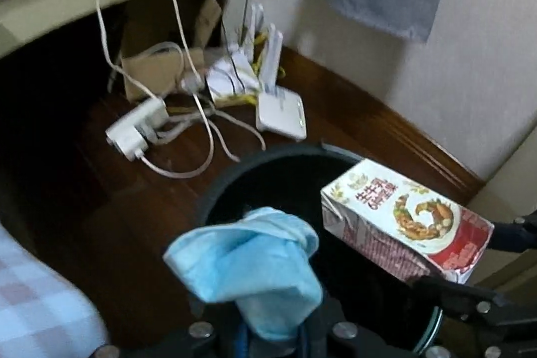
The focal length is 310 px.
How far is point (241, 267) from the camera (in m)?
0.09
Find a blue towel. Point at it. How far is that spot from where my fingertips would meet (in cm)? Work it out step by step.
Where the fingertips would meet: pixel (270, 274), depth ≈ 13.1 cm
Blue towel: pixel (250, 263), depth ≈ 8.8 cm
Ahead = object depth − fingertip depth = 8.8 − 13.1 = -4.3 cm
Right of the fingertips ≈ -0.6 cm
Down from the fingertips ≈ -1.5 cm
Distance = √(ahead² + right² + down²) = √((-4.3)² + (-0.6)² + (-1.5)²) = 4.6 cm
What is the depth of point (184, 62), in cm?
63.4
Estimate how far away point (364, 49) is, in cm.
63.0
